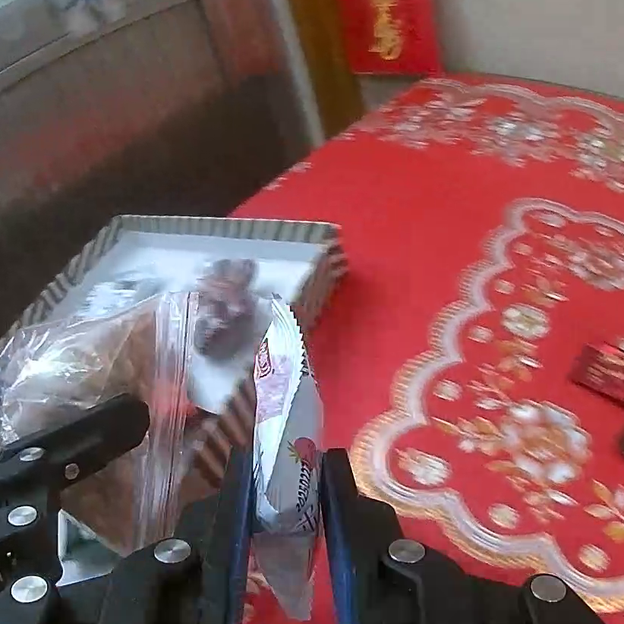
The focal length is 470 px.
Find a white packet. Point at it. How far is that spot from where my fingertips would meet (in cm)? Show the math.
Where the fingertips would meet: pixel (288, 481), depth ≈ 12.9 cm
White packet: pixel (288, 437), depth ≈ 10.0 cm
Forward = object depth − fingertip depth = 10.0 − 12.9 = -2.9 cm
Right of the fingertips ≈ 0.0 cm
Down from the fingertips ≈ -1.8 cm
Total distance = √(forward² + right² + down²) = √((-2.9)² + 0.0² + (-1.8)²) = 3.4 cm
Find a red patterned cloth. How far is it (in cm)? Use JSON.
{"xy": [519, 225], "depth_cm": 31.0}
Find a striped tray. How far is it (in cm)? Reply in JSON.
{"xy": [224, 430], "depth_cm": 22.9}
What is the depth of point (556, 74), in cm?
46.9
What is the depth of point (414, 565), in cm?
7.0
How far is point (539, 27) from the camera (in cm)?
43.6
